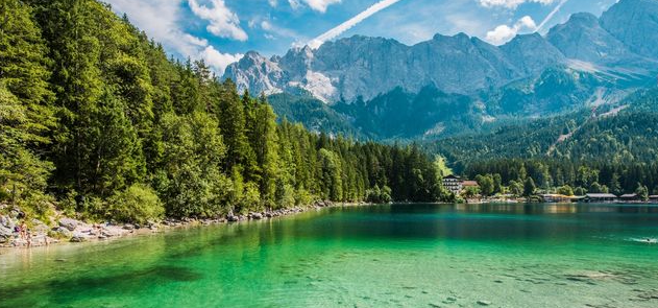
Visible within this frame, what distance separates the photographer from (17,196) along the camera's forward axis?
33192 mm

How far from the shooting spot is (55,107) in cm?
3946

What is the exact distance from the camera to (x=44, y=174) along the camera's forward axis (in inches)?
1463

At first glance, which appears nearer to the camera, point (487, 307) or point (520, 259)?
point (487, 307)

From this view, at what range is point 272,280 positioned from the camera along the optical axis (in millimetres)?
23056

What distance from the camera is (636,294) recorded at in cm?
1981

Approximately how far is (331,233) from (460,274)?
81.0 ft

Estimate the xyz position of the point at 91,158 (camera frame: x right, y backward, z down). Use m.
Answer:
(-24.55, -42.03, 0.45)

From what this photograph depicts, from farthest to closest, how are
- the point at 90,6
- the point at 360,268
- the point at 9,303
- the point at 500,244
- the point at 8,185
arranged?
the point at 90,6
the point at 500,244
the point at 8,185
the point at 360,268
the point at 9,303

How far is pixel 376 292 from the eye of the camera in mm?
20412

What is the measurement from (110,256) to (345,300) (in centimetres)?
1872

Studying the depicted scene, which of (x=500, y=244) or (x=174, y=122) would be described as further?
(x=174, y=122)

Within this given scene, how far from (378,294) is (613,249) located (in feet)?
98.1

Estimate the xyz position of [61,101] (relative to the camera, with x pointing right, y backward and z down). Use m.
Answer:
(-26.83, -40.84, -5.20)

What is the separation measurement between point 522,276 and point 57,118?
135 feet

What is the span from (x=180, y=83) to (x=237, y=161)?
15.3m

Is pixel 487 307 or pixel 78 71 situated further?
pixel 78 71

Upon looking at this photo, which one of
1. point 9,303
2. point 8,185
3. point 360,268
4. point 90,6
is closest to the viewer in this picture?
point 9,303

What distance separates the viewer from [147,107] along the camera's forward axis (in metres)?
50.5

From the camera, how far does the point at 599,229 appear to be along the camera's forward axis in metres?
59.3

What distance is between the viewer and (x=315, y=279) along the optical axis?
23505 mm

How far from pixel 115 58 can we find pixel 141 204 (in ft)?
60.3

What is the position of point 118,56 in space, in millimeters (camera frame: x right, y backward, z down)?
(-25423, -49329, -11677)
